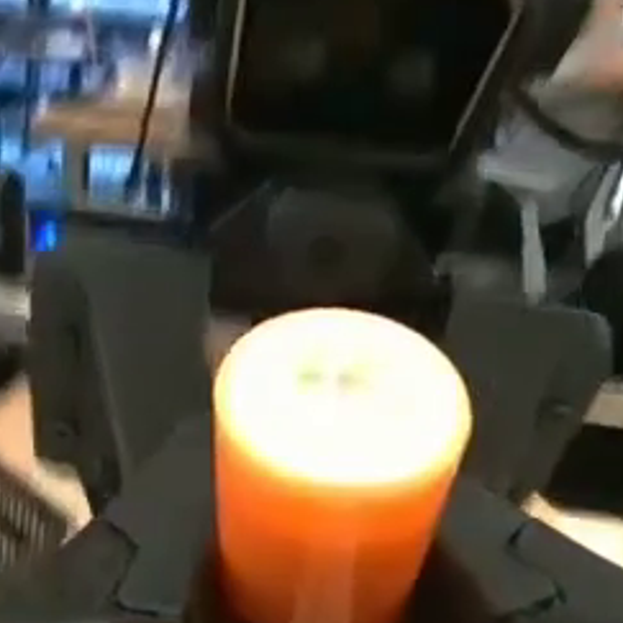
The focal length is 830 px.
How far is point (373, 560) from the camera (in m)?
0.066
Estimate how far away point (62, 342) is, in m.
0.142
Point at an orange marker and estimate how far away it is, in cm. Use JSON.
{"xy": [344, 408], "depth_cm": 6.5}
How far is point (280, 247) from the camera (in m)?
0.153
